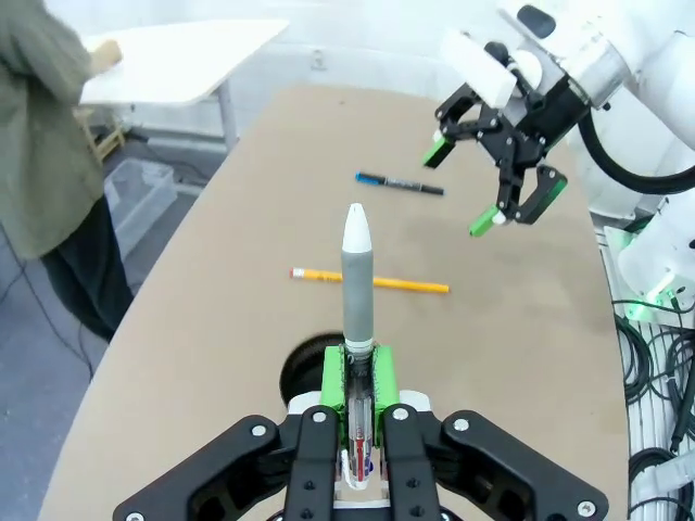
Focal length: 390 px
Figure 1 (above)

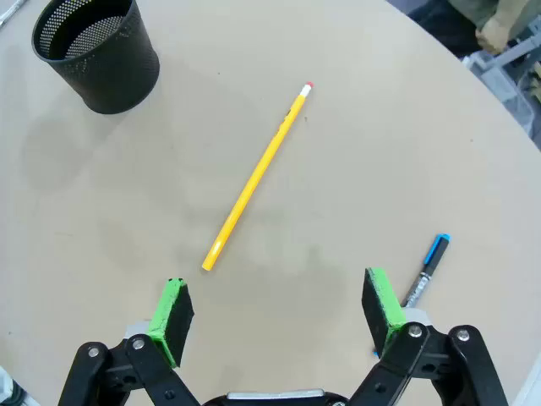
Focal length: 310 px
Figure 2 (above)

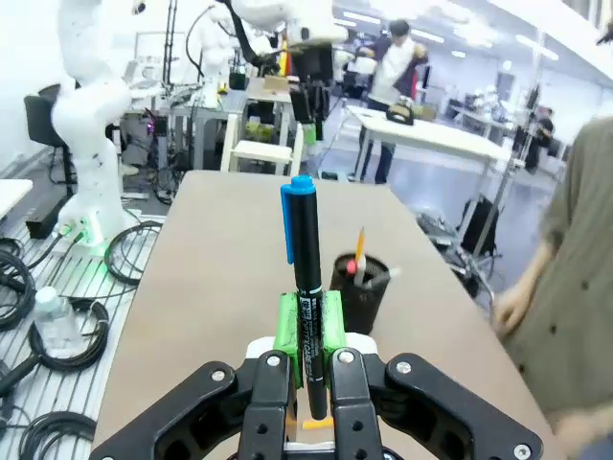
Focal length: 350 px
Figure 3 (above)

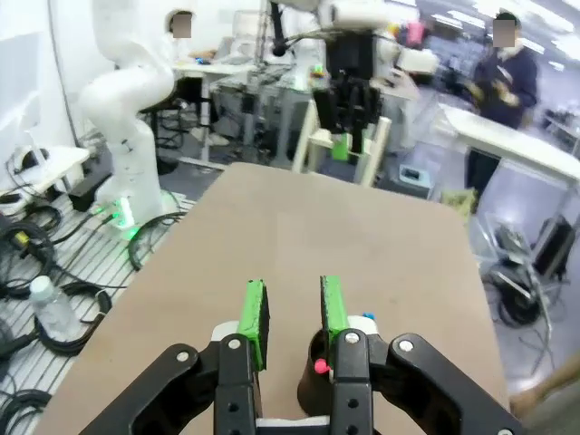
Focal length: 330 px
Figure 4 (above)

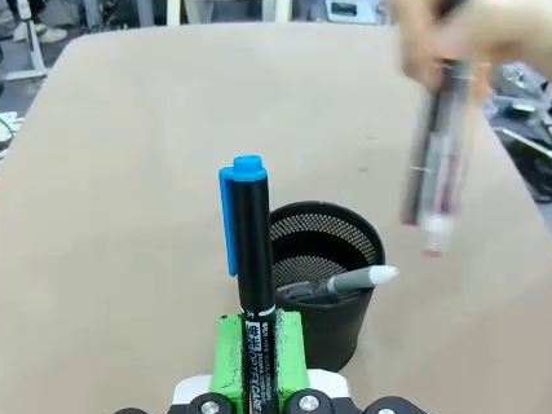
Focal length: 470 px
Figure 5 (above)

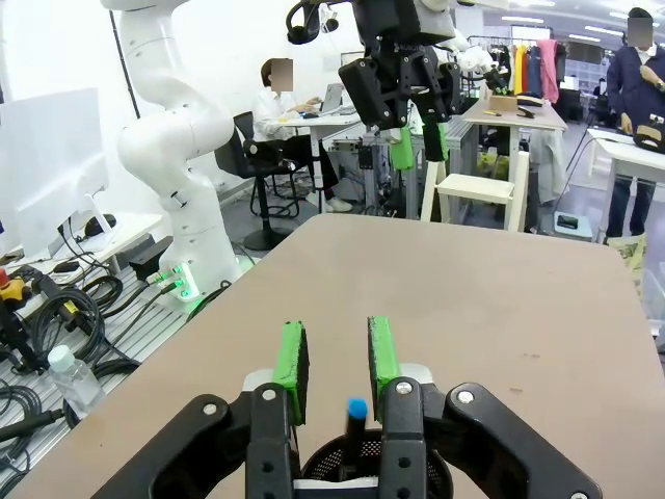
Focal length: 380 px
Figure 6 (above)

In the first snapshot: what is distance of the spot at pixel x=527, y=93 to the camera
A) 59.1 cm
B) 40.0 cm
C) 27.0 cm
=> C)
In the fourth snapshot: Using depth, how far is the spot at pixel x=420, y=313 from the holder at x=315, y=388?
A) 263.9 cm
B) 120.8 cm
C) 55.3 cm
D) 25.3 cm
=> D)
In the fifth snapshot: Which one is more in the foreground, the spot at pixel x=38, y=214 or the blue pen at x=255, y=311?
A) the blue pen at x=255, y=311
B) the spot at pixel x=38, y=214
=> A)
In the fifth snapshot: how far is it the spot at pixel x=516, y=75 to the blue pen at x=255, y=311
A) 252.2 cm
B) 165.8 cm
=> A)
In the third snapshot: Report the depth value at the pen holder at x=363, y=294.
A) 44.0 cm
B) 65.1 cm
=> A)
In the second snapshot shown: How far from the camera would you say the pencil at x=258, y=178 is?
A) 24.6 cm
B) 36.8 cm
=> A)
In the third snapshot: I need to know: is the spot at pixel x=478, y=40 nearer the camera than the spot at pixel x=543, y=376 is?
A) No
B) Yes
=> A)
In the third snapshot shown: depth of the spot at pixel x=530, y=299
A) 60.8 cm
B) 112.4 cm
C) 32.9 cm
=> A)
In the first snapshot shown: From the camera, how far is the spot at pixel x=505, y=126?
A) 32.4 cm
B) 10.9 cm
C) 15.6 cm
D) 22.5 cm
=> A)
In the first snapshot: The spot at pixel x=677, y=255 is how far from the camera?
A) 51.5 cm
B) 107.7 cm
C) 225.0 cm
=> A)
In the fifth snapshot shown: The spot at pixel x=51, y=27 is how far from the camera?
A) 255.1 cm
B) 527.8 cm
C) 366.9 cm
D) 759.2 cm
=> A)
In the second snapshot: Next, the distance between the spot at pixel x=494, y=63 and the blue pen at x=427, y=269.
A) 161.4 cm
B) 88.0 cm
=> A)
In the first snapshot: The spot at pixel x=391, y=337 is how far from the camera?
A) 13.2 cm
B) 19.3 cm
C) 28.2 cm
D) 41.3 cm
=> D)
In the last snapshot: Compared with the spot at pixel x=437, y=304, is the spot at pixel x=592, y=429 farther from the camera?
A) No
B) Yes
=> A)
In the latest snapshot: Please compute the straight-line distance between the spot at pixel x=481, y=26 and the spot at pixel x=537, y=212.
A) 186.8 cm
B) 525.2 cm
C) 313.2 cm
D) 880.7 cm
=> C)
